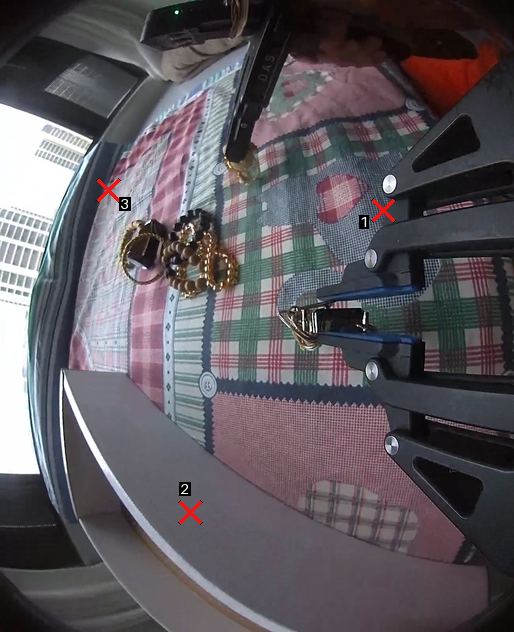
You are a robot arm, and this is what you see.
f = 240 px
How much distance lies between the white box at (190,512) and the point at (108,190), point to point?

Around 74.1 cm.

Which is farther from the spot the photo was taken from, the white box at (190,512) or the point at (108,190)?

The point at (108,190).

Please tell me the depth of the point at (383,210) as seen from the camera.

Around 14.3 cm.

